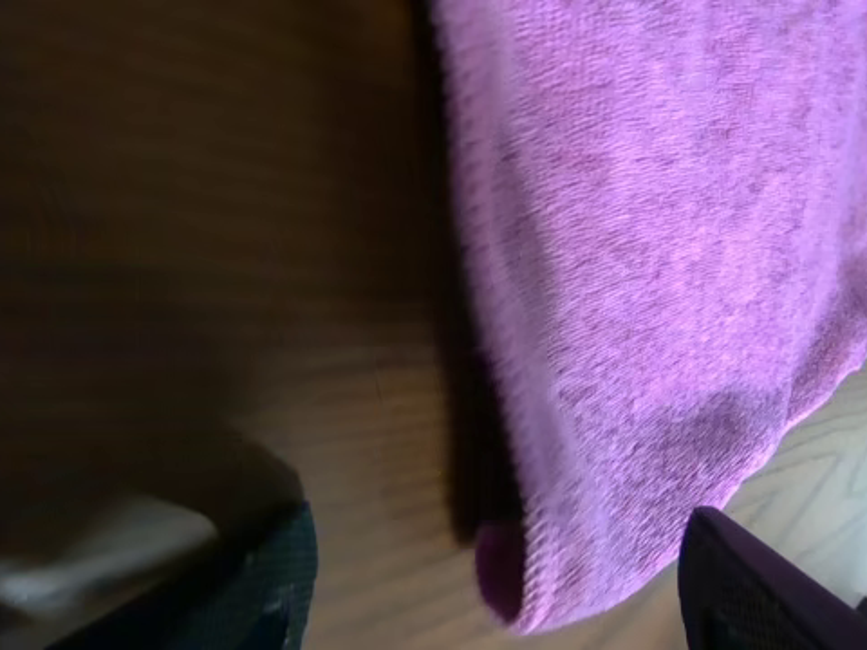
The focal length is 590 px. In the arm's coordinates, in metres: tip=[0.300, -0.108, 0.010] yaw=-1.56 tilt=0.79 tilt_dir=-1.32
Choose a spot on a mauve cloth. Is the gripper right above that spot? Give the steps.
Mauve cloth: at (692, 136)
Spot straight below the gripper: (404, 479)
Offset right in the picture ≈ 0.084 m
Offset up in the picture ≈ 0.064 m
Picture right, in the arm's axes = (cos(yaw), sin(yaw)) = (cos(-1.56), sin(-1.56)) = (0.011, -1.000)
Picture up, in the arm's axes = (-sin(yaw), cos(yaw)) = (1.000, 0.011)
Move = offset right * picture right + offset up * picture up = 0.084 * (0.011, -1.000) + 0.064 * (1.000, 0.011) = (0.065, -0.083) m
New position = tip + move = (0.300, -0.108) + (0.065, -0.083) = (0.365, -0.191) m
Length of the move = sqrt(0.065^2 + (-0.083)^2) = 0.105 m
Lined up (within 0.02 m)? 0.105 >= 0.02, so no
